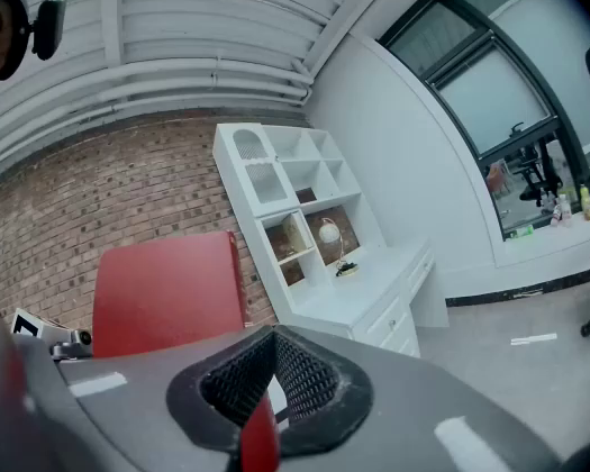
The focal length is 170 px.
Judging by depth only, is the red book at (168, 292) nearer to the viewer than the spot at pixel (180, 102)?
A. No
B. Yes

B

